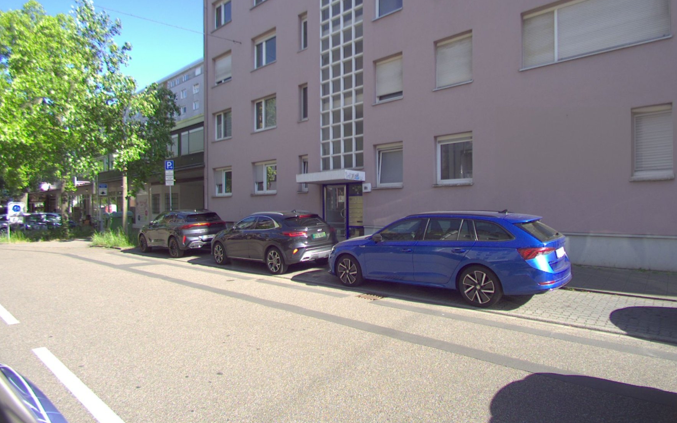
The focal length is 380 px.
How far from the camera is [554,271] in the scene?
5.52 m

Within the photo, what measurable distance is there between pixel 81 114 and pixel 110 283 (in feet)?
43.5

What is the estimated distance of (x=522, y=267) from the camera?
18.4ft

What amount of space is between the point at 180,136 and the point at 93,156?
8.15m

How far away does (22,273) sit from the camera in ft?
32.9

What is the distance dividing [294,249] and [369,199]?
4.56 meters

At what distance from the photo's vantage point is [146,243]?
48.3 feet

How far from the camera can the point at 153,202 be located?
2914 cm

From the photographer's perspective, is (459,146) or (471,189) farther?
(459,146)

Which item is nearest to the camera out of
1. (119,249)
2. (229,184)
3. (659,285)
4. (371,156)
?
(659,285)

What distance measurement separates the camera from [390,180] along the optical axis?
1269 centimetres

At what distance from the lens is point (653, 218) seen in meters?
7.99

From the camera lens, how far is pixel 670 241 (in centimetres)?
784

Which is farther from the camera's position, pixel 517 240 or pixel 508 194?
pixel 508 194

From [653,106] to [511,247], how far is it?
5.42m

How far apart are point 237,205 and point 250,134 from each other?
129 inches

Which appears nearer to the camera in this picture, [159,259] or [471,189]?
[471,189]

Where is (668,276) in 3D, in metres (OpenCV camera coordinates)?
(6.46, 1.23, 7.54)

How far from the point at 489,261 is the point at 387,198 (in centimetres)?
666

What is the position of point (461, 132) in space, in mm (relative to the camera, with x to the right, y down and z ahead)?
(3495, -2176, 10890)

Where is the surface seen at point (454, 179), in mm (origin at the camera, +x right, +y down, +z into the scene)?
(3368, -902, 11141)

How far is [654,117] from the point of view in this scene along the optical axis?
8223 mm

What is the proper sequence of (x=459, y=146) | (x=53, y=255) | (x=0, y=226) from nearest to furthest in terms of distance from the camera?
(x=459, y=146), (x=53, y=255), (x=0, y=226)
